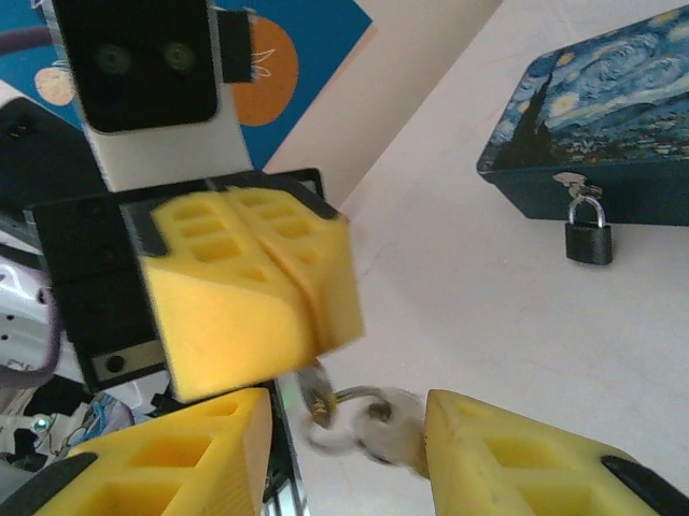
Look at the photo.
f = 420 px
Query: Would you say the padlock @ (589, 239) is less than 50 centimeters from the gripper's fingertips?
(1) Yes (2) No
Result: 1
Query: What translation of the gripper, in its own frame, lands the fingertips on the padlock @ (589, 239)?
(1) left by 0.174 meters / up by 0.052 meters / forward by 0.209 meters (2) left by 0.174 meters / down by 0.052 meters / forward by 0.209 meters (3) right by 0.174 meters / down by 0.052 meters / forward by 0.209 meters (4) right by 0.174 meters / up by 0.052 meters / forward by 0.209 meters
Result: 3
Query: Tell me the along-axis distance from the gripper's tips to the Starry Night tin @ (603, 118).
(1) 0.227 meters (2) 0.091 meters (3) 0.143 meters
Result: 1
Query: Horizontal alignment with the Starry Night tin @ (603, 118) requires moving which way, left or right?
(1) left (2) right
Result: 2
